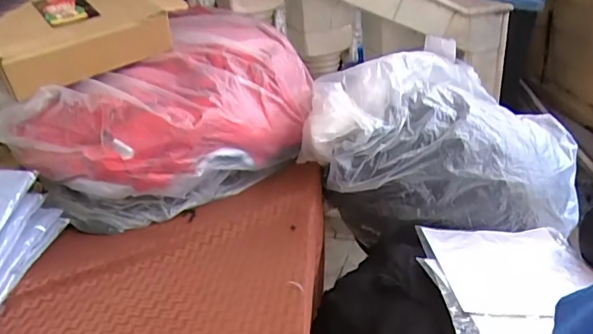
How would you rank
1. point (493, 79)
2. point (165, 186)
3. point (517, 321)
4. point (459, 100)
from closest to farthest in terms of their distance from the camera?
1. point (517, 321)
2. point (165, 186)
3. point (459, 100)
4. point (493, 79)

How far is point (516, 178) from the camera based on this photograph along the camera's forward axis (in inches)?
30.45

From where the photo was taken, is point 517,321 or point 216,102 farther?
point 216,102

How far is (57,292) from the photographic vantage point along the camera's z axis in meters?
0.67

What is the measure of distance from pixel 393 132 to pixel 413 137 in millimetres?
35

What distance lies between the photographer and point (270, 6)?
1123mm

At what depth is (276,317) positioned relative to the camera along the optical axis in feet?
2.00

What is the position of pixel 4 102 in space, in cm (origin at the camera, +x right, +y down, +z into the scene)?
(-45.8, -10.2, 71.5)

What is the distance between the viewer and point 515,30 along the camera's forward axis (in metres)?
2.14

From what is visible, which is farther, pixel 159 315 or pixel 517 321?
pixel 159 315

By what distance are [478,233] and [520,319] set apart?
24.3 centimetres

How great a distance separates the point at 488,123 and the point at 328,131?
0.924 ft

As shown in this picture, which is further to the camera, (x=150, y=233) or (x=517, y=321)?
(x=150, y=233)

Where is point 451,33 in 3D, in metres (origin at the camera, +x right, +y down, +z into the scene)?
(0.384, -0.332, 1.152)

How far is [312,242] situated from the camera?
2.525ft

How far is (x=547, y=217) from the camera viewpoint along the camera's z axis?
0.78m

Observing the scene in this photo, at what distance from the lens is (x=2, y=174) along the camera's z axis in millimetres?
684

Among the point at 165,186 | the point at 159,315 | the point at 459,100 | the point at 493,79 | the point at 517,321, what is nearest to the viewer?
the point at 517,321

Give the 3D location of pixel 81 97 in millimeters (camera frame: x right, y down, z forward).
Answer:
(-329, -107, 702)

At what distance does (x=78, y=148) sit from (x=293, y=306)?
39.3 centimetres

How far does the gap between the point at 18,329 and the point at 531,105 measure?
2.55 meters

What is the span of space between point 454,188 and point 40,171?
0.67 metres

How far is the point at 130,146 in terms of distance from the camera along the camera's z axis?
2.255 feet
